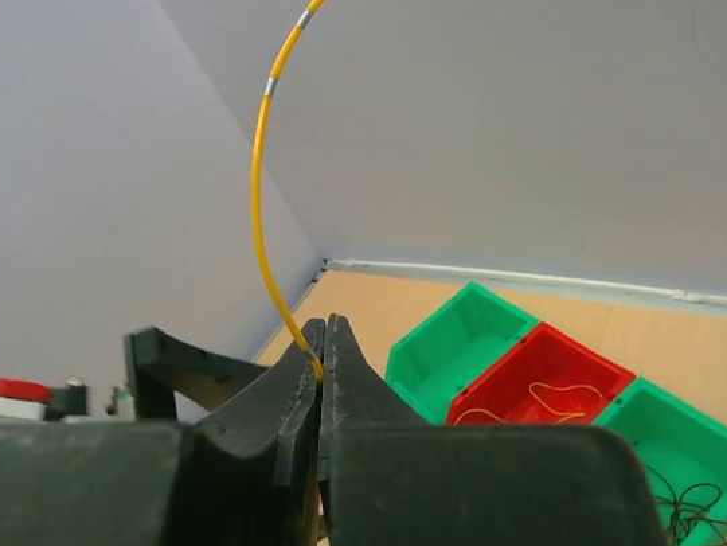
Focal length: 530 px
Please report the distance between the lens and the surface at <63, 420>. Close to 20.3 centimetres.
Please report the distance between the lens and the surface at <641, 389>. Close to 49.7 centimetres.
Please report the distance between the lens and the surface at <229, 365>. Close to 32.2 centimetres.
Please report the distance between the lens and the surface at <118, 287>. Close to 74.6 centimetres.
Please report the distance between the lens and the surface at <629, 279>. Close to 69.3 centimetres.
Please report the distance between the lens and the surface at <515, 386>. Close to 60.0 centimetres.
